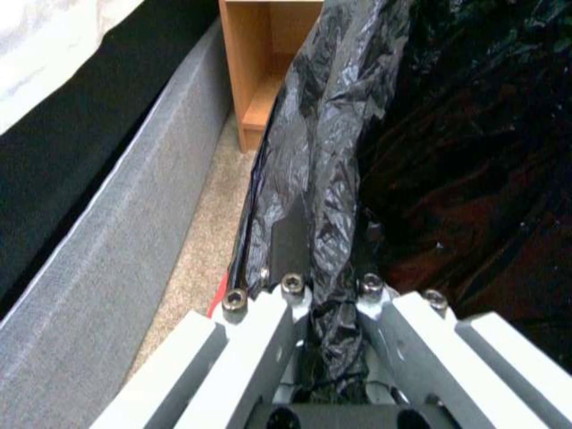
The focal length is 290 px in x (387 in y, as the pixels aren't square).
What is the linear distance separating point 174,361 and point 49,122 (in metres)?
0.377

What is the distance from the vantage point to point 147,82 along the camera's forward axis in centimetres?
50.8

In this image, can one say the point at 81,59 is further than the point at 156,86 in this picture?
No

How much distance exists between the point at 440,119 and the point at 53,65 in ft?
1.128

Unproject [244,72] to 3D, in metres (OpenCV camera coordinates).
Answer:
(-0.097, -0.248, 0.676)

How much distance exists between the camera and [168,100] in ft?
1.803

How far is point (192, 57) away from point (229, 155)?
18.8 cm

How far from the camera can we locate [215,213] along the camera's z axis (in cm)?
62.8

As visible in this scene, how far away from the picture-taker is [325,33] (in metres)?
0.133

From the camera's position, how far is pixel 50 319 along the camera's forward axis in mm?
315

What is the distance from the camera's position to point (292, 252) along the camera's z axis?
105mm

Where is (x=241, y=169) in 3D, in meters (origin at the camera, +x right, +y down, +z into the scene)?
(-0.107, -0.081, 0.702)

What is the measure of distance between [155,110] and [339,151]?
0.513 metres

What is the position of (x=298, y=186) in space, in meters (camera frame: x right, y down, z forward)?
(0.006, -0.009, 0.123)

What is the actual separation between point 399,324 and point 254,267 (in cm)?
6.2

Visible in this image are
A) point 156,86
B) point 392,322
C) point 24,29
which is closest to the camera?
point 392,322

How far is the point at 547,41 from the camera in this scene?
0.491 ft

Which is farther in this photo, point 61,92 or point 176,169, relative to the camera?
point 176,169

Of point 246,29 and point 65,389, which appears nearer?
point 65,389

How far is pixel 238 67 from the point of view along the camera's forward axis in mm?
637

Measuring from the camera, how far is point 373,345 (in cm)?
9.3

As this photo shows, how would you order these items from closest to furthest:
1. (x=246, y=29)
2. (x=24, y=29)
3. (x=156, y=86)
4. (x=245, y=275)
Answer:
(x=245, y=275)
(x=24, y=29)
(x=156, y=86)
(x=246, y=29)

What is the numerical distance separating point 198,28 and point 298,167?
66.2 cm
